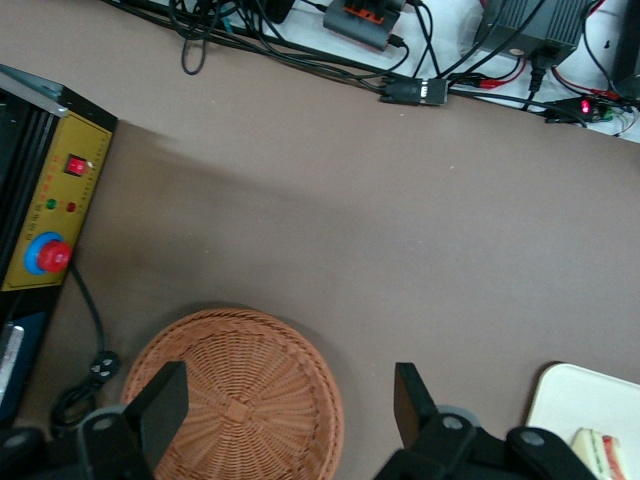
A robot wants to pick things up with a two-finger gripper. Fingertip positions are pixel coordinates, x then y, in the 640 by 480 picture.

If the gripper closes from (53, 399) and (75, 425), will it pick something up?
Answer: No

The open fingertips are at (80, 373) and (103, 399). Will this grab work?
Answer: Yes

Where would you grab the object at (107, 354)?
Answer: [[74, 377], [100, 400]]

